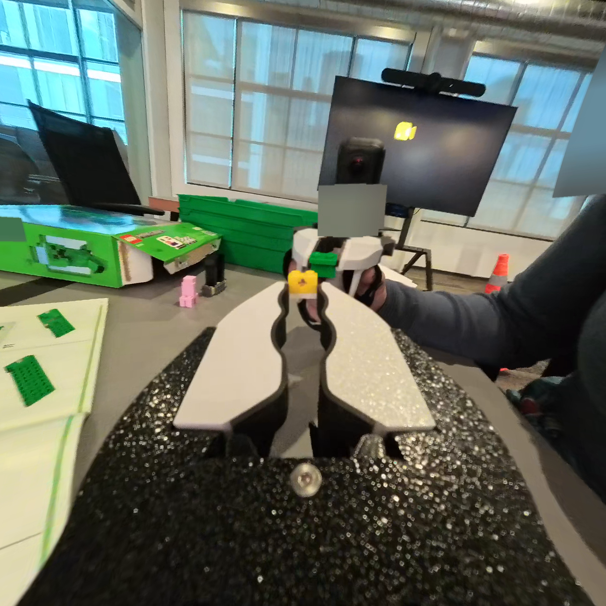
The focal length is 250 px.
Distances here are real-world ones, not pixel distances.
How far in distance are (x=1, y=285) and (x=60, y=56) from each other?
5.490 m

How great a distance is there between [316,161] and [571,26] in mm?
2866

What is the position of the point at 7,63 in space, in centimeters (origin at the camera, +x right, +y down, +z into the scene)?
(-407.6, -330.5, 351.0)

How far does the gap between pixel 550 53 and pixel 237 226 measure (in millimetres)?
4966

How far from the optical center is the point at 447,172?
252.0 cm

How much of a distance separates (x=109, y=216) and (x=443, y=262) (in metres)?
4.434

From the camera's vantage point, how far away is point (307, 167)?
386.1 centimetres

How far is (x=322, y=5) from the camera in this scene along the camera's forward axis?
267.0 cm

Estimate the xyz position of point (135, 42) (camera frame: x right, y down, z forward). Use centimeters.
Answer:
(-206.7, -322.2, 314.4)

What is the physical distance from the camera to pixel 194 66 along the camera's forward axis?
3.493m

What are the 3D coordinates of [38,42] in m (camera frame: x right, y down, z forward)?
(-3.600, -3.536, 3.454)

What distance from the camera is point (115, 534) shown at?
43 millimetres

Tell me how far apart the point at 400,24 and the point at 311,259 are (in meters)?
4.611

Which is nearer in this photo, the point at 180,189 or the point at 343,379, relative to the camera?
the point at 343,379

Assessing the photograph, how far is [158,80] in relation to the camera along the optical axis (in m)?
3.350

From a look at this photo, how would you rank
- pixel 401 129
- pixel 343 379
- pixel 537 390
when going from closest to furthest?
1. pixel 343 379
2. pixel 537 390
3. pixel 401 129

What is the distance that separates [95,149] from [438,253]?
4.178 meters

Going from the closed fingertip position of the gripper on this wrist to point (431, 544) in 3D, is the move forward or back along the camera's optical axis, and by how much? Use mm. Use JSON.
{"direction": "back", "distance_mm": 102}

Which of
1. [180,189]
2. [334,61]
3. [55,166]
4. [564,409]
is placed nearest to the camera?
[564,409]

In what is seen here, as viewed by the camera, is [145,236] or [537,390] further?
[145,236]

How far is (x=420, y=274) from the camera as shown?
3718 millimetres

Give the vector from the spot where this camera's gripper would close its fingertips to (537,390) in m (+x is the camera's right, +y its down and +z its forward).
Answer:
(0.283, 0.115, 0.163)

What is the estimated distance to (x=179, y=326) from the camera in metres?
0.302

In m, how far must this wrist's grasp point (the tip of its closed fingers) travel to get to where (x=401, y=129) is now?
2.952

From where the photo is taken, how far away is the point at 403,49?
328.6 centimetres

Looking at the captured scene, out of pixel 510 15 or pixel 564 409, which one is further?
pixel 510 15

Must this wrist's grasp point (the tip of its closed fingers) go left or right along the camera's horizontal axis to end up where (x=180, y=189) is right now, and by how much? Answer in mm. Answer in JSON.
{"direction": "left", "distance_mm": 1931}
